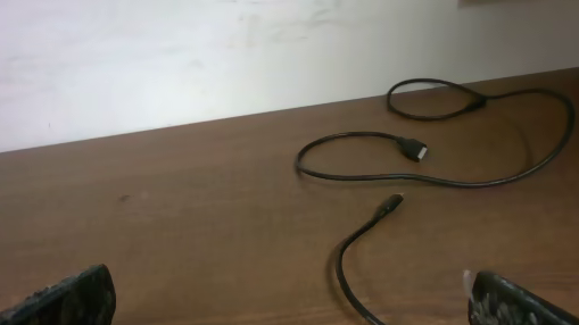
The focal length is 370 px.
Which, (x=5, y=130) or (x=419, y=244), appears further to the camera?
(x=5, y=130)

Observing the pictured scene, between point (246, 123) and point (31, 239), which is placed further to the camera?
point (246, 123)

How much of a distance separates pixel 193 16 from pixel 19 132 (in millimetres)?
359

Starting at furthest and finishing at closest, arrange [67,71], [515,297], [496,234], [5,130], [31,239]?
[5,130] → [67,71] → [31,239] → [496,234] → [515,297]

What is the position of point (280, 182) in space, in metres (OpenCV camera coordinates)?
(-0.010, 0.023, 0.442)

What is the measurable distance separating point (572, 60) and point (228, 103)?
1.969 feet

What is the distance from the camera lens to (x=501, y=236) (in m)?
0.323

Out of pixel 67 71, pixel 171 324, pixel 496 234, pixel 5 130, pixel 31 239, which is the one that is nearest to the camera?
pixel 171 324

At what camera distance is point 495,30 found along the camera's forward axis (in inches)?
23.08

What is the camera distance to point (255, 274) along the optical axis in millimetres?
325

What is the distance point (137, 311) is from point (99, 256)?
96 mm

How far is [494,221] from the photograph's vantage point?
342mm

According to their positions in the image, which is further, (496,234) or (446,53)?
(446,53)

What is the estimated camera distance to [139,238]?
38.9cm

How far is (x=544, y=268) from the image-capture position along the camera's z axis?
29.0cm

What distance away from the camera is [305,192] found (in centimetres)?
42.0

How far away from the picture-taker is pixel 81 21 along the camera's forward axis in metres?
0.537

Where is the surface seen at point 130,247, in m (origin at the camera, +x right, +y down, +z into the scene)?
(-0.161, 0.086, 0.379)

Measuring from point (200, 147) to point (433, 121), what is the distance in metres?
0.343

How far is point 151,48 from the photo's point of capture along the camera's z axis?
563mm

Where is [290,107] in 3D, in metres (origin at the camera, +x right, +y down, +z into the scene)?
(0.002, -0.094, 0.629)

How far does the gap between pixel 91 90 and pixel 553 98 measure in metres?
0.715

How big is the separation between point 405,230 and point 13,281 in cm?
37.7
